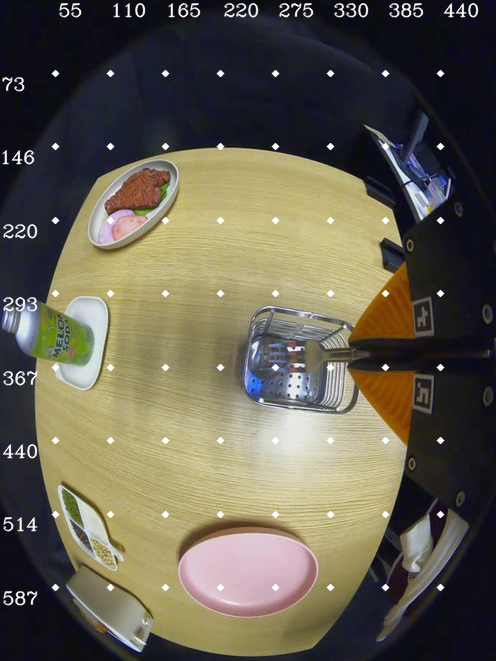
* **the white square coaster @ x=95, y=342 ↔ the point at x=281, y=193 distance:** 38.3 centimetres
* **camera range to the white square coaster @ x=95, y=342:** 26.6 centimetres
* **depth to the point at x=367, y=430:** 24.1 centimetres
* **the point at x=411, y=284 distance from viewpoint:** 6.3 centimetres
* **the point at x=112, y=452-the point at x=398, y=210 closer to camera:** The point at x=112, y=452
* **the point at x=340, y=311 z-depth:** 27.5 centimetres
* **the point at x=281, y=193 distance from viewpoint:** 31.8 centimetres
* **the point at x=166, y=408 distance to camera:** 25.3 centimetres
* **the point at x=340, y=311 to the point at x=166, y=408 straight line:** 27.3 centimetres
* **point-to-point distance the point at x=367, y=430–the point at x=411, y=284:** 25.2 centimetres
